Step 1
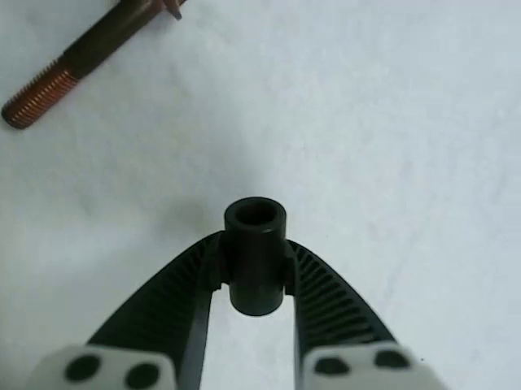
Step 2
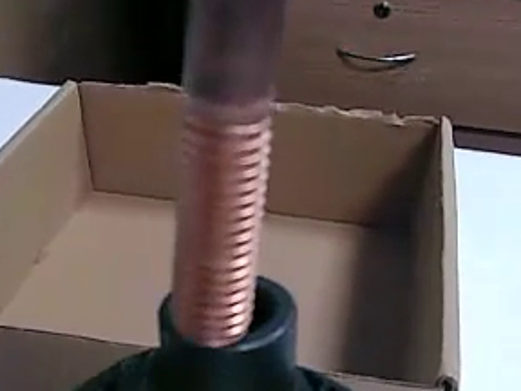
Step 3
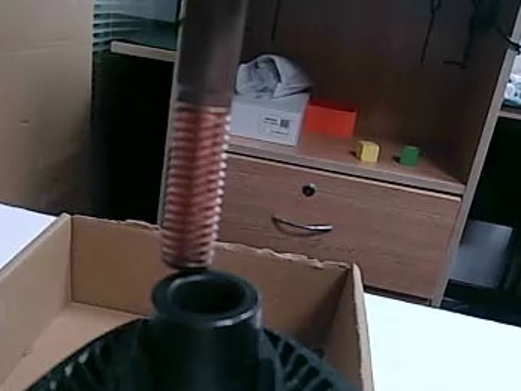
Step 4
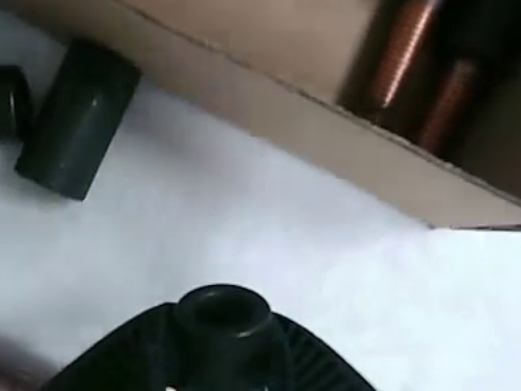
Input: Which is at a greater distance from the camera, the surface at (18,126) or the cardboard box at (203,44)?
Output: the surface at (18,126)
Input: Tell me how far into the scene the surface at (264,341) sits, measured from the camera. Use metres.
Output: approx. 0.119 metres
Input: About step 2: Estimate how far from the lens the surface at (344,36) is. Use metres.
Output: approx. 1.026 metres
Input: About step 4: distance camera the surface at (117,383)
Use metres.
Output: approx. 0.103 metres
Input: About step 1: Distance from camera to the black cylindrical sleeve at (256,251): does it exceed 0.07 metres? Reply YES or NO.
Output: YES
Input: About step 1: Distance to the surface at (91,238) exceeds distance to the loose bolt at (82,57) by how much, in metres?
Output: approx. 0.025 metres
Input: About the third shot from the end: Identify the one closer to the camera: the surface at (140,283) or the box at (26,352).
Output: the box at (26,352)
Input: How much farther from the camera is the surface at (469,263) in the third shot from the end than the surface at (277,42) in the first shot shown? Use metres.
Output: 0.169 metres
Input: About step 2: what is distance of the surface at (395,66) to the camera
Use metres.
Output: approx. 1.029 metres
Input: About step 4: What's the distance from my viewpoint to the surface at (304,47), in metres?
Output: approx. 0.166 metres
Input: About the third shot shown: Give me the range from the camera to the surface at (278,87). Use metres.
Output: approx. 1.179 metres
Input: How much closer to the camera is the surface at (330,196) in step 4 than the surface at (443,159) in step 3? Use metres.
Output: 0.975 metres
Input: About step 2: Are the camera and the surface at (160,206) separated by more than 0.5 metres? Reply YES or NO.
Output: NO
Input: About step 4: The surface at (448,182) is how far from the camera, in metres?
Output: approx. 0.127 metres
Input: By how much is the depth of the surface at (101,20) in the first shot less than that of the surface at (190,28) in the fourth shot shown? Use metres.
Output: 0.037 metres
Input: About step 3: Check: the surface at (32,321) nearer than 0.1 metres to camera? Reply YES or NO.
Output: NO
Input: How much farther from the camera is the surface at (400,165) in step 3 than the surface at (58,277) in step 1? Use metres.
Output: 0.933 metres
